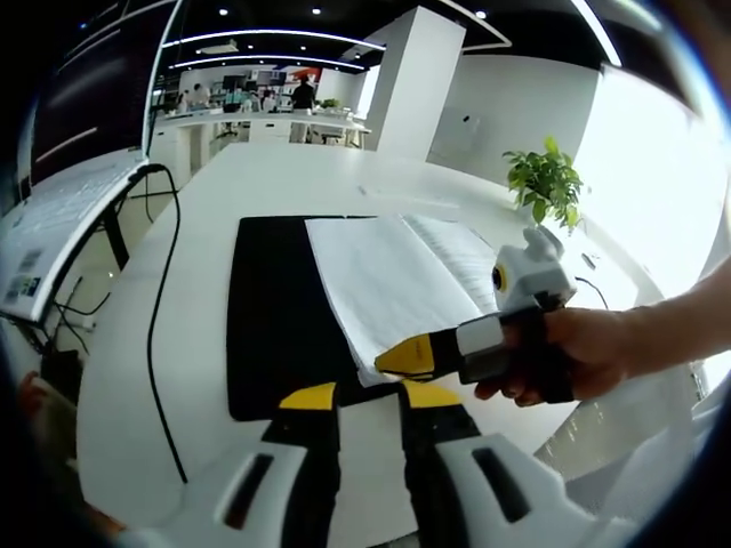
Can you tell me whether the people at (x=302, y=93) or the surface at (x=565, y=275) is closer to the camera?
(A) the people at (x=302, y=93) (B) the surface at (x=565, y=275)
(B)

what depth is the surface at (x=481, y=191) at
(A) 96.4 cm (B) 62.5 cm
(A)

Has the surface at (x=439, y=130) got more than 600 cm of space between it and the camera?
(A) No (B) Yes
(A)

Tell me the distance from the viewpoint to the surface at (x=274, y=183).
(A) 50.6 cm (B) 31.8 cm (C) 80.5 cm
(A)

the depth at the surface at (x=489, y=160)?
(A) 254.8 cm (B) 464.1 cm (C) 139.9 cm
(A)

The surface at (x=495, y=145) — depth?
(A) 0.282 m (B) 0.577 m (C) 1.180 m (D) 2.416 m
(D)

